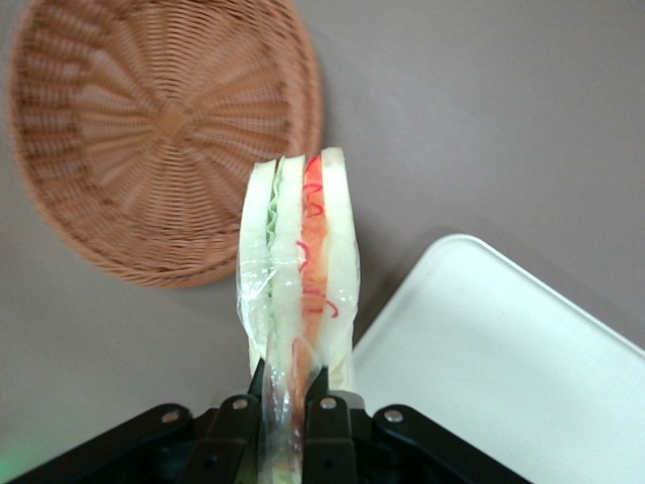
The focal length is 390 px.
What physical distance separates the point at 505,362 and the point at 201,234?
0.312m

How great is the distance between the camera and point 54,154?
0.374m

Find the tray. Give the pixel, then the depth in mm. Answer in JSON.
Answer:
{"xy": [504, 353], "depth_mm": 361}

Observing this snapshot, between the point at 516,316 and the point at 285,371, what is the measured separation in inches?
11.44

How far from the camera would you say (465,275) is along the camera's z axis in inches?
13.99

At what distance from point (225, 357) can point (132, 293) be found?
121 mm

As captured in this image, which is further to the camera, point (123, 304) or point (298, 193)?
point (123, 304)

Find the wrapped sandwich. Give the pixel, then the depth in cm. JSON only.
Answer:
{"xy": [299, 262], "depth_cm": 15.4}

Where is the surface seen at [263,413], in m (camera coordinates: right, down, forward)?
(-0.019, 0.052, 0.121)

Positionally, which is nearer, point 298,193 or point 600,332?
point 298,193

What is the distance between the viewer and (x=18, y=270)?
0.437m

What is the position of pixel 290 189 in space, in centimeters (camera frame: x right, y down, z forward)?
(-1.6, -2.7, 18.0)

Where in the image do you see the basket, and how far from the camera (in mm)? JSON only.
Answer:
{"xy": [151, 131], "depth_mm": 369}

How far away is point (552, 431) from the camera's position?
14.38 inches

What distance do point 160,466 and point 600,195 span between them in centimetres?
37.2

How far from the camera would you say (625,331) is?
34.3 cm

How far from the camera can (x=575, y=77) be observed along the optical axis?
0.319 meters

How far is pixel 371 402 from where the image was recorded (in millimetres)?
389

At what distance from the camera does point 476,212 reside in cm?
34.8

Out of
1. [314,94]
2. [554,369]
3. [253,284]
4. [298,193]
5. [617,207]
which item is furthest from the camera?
[554,369]
